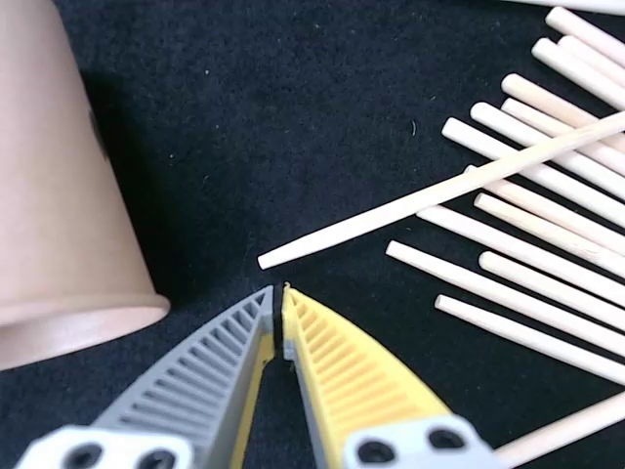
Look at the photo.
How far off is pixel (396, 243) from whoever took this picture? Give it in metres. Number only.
0.130

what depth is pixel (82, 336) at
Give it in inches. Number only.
4.9

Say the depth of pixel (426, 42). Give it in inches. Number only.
5.3

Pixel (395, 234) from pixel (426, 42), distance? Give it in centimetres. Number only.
5.9

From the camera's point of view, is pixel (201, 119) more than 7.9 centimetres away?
Yes

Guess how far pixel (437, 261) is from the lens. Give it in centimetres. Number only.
13.0

